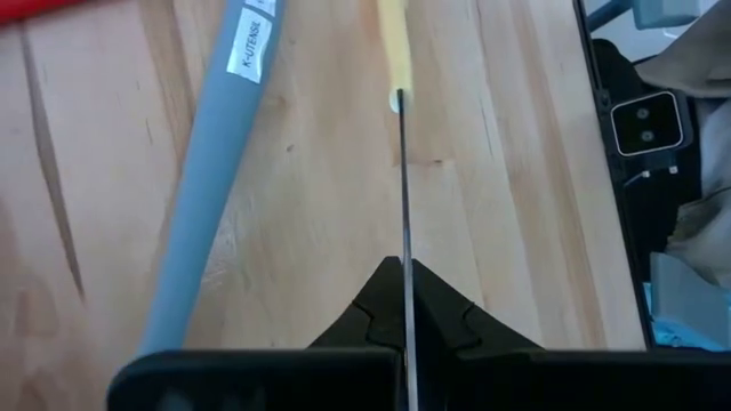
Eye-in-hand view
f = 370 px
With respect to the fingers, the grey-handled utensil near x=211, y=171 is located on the left.
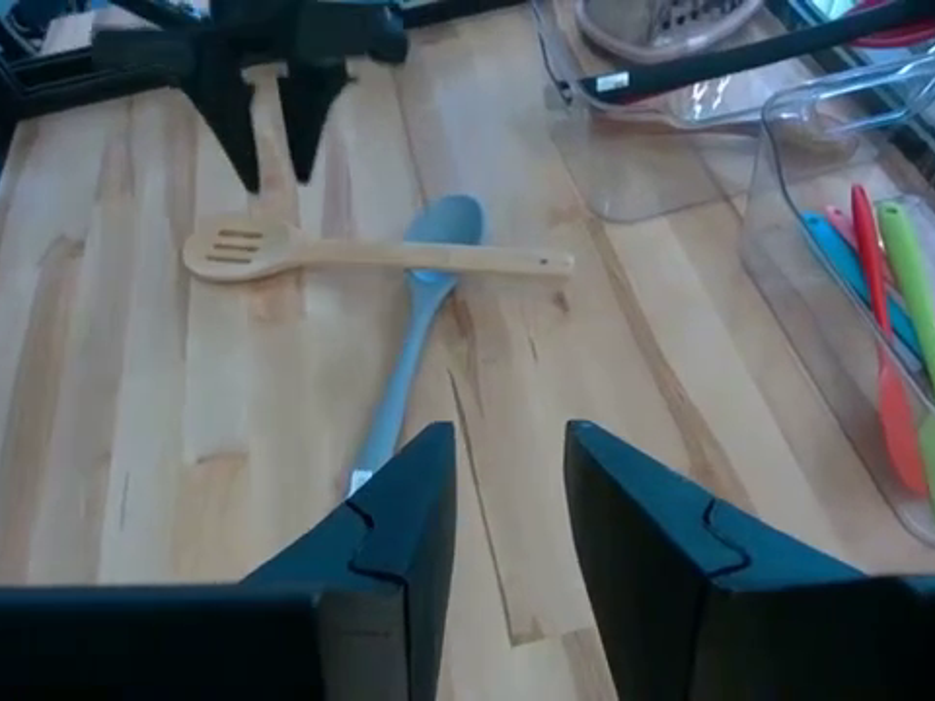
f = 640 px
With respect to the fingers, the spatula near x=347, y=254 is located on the left.
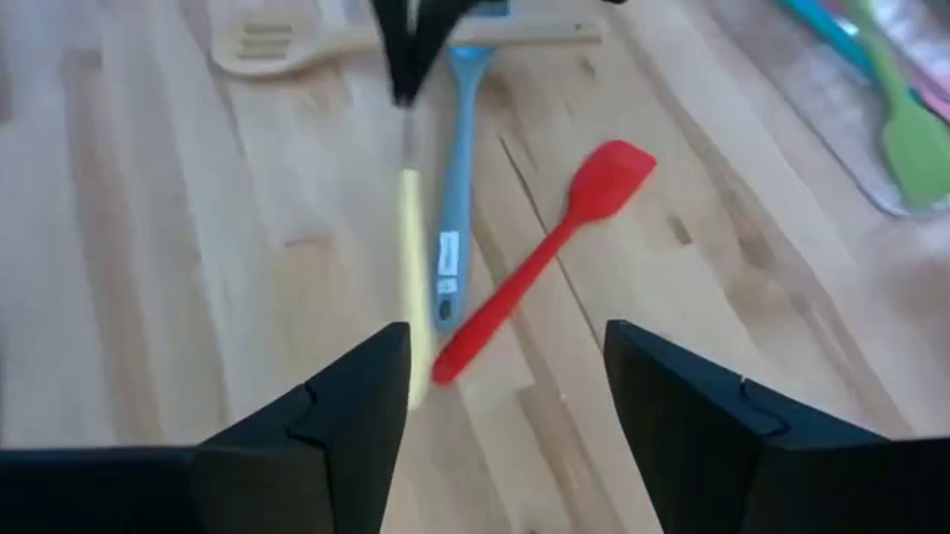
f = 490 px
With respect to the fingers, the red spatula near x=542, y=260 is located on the right.
